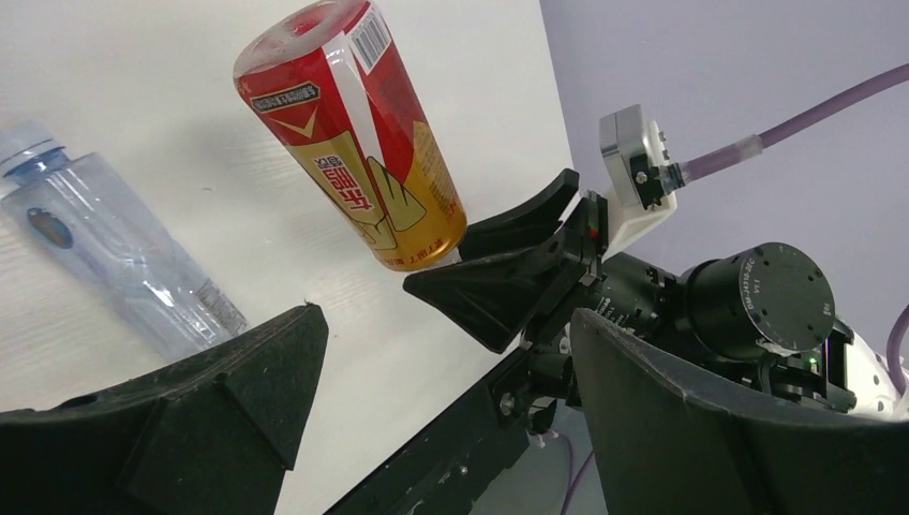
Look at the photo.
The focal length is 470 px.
(1) If the photo were rotated 90 degrees counterclockwise, would the blue cap seen at (29, 151) appear above or below the red-and-gold labelled bottle seen at (355, 141)?
Solution: below
(2) In a left-right flipped copy of this image, is the gripper to the left or right of the red-and-gold labelled bottle seen at (355, 141)?
Solution: left
